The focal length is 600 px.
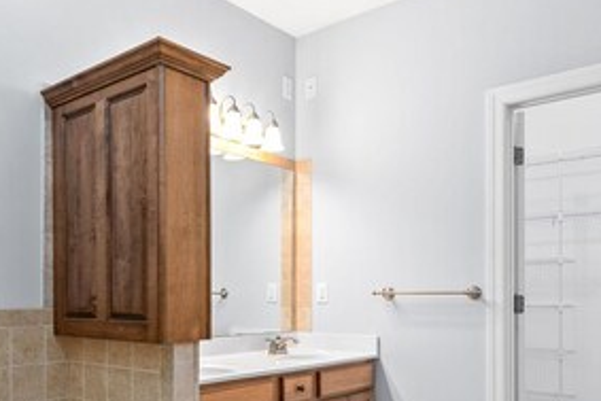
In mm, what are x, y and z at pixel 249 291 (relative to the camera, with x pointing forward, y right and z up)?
(3261, -290, -508)

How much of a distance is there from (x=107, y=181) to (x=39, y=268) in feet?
1.53

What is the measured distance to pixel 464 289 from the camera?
3076 millimetres

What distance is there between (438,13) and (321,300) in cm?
161

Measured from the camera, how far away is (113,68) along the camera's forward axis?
80.9 inches

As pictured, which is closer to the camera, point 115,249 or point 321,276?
point 115,249

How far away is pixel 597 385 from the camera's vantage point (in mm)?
4384

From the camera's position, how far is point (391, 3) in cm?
356

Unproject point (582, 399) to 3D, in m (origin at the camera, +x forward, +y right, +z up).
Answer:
(4.41, 1.92, -1.41)

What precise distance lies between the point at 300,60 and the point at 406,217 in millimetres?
1206

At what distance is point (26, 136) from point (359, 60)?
2.01 m

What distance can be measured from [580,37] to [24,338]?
2.68 metres

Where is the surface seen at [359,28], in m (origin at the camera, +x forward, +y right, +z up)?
(3.65, 0.29, 0.93)

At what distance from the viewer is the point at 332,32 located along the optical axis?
3742mm

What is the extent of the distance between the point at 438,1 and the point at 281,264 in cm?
158

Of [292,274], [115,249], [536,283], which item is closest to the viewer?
[115,249]

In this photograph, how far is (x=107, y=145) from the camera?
6.78ft

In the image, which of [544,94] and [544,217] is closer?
[544,94]

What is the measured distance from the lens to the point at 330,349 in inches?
135

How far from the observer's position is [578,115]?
4.78 metres

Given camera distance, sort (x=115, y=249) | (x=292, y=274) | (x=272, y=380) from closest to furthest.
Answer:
(x=115, y=249)
(x=272, y=380)
(x=292, y=274)

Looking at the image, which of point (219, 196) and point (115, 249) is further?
point (219, 196)

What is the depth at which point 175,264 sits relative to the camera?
1892 millimetres
